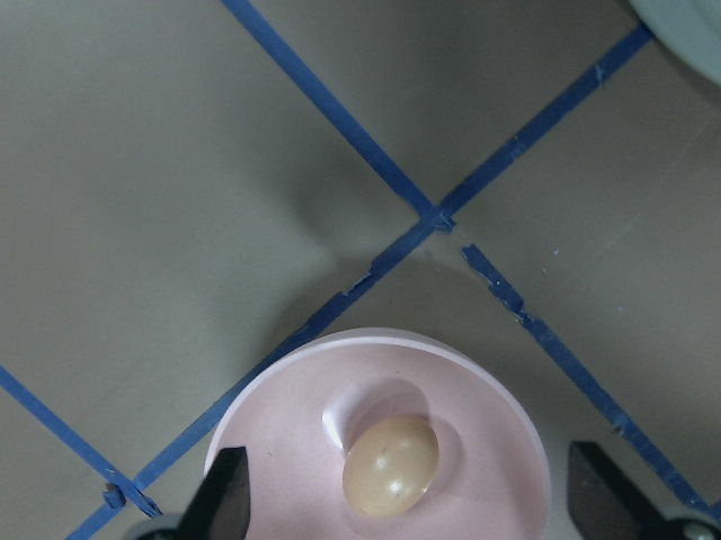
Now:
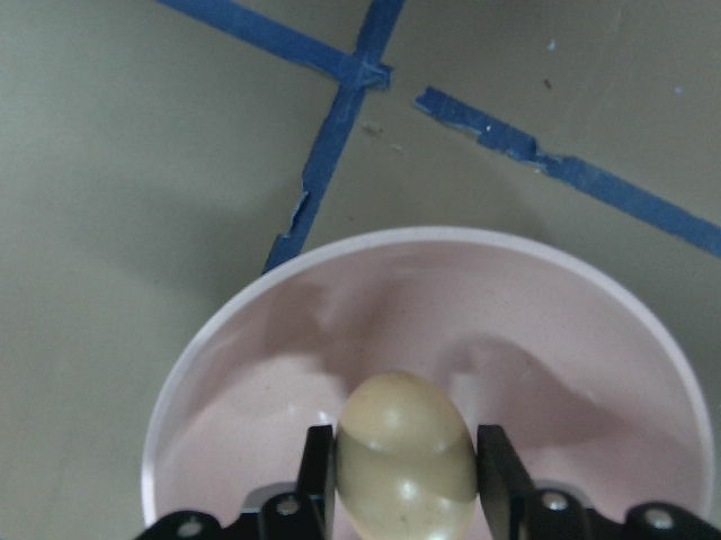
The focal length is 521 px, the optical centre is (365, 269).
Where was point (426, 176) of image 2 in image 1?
[448, 295]
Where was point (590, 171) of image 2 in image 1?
[549, 334]
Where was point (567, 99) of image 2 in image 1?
[552, 286]
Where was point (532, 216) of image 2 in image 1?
[502, 346]
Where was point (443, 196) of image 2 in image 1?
[453, 311]
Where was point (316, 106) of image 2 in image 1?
[399, 225]
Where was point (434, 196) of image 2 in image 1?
[447, 309]
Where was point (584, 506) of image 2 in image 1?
on the gripper
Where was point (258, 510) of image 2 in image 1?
on the gripper
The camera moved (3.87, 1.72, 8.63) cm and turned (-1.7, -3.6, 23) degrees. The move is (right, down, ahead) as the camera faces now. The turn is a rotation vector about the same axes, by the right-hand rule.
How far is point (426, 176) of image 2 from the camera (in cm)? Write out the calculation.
In image 1: (448, 295)
Lens distortion: small
With the camera's turn undone = (448, 295) rotated by (1.7, 3.6, -23) degrees = (482, 239)
Disparity in y = 239 − 176 = 63 px
Pixels from centre = 239 − 269 = -30 px
Depth = (focal length × move down − pixels from centre × move ahead) / disparity = (521 × 1.72 − (-30) × 8.63) / 63 = (896.12 − (-258.9)) / 63 = 1155.02 / 63 = 18.3 cm
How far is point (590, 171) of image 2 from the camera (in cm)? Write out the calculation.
In image 1: (549, 334)
Lens distortion: small
With the camera's turn undone = (549, 334) rotated by (1.7, 3.6, -23) degrees = (594, 235)
Disparity in y = 235 − 171 = 64 px
Pixels from centre = 235 − 269 = -34 px
Depth = (focal length × move down − pixels from centre × move ahead) / disparity = (521 × 1.72 − (-34) × 8.63) / 64 = (896.12 − (-293.42)) / 64 = 1189.54 / 64 = 18.6 cm
